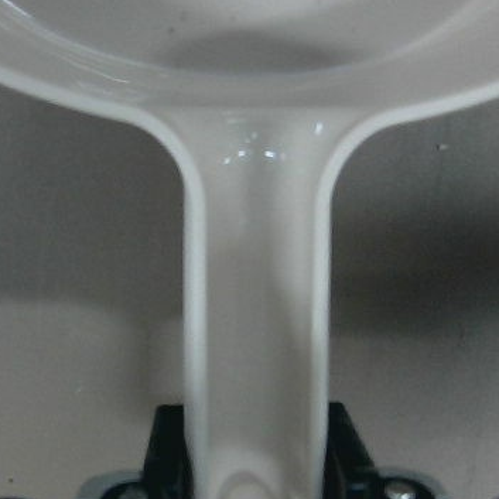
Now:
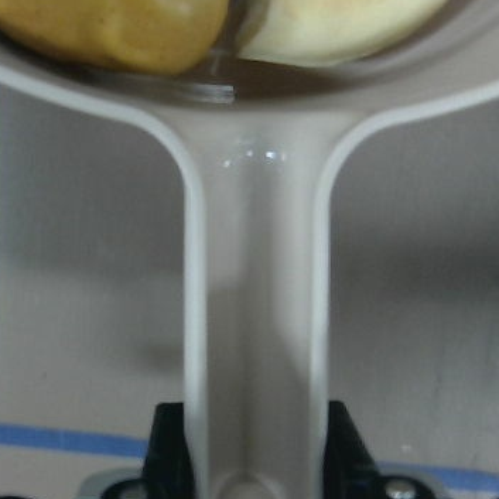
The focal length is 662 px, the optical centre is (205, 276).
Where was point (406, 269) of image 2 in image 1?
[436, 353]
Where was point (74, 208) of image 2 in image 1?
[36, 293]
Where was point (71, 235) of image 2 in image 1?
[34, 324]
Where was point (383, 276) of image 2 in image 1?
[409, 361]
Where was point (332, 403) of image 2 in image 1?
on the gripper
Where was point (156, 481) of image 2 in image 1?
on the gripper
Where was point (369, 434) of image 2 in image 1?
out of view
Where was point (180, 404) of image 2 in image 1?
on the gripper
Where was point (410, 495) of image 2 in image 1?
on the gripper
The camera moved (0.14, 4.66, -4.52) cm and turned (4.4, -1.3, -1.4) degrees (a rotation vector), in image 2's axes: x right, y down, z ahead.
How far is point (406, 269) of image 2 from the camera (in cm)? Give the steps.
Match in image 1: (436, 353)
Lens distortion: small
With the camera's turn undone = (436, 353) rotated by (-4.4, 1.3, 1.4) degrees = (453, 412)
Disparity in y = 412 - 269 = 143 px
Pixels from centre = 412 - 276 = 136 px
Depth = (focal length · move down - pixels from centre · move ahead) / disparity = (662 · 4.66 - 136 · (-4.52)) / 143 = (3084.92 - (-614.72)) / 143 = 3699.64 / 143 = 25.9 cm
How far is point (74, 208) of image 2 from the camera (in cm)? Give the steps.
Match in image 1: (36, 293)
Lens distortion: small
With the camera's turn undone = (36, 293) rotated by (-4.4, 1.3, 1.4) degrees = (50, 340)
Disparity in y = 340 - 208 = 132 px
Pixels from centre = 340 - 276 = 64 px
Depth = (focal length · move down - pixels from centre · move ahead) / disparity = (662 · 4.66 - 64 · (-4.52)) / 132 = (3084.92 - (-289.28)) / 132 = 3374.2 / 132 = 25.6 cm
